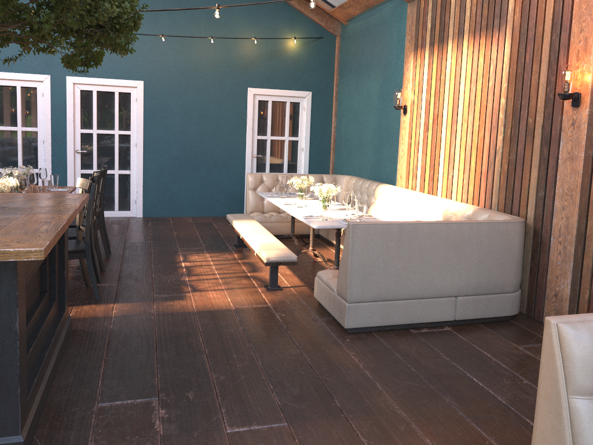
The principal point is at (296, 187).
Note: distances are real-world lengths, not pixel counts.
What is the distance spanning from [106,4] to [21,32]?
2.38ft

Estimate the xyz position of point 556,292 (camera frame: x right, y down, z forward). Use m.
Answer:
(2.11, 0.85, 4.16)

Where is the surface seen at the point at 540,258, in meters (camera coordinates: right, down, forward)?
(2.05, 0.60, 4.32)

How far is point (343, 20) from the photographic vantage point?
8.60 meters

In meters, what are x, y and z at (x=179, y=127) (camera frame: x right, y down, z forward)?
(-1.93, -0.99, 8.45)

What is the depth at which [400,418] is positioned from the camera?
277 centimetres

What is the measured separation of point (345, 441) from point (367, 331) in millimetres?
1435

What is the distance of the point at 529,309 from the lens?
4.44m

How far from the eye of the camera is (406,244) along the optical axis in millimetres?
3930

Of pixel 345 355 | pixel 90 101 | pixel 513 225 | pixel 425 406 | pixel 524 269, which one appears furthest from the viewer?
pixel 90 101

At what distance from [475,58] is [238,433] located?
421 centimetres

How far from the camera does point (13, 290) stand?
2.21m

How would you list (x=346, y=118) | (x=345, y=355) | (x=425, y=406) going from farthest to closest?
(x=346, y=118)
(x=345, y=355)
(x=425, y=406)

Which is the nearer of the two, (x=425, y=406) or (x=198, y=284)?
(x=425, y=406)

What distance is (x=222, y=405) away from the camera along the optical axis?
9.28ft

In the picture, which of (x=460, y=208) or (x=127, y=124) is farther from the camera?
(x=127, y=124)

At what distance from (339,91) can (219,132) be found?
221 cm

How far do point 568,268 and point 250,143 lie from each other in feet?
18.9

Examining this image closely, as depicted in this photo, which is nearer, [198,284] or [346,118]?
[198,284]

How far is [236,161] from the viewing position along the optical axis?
28.8 feet

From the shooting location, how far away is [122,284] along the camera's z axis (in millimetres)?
4887

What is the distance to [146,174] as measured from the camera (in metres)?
8.40

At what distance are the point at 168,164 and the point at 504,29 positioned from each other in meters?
5.60
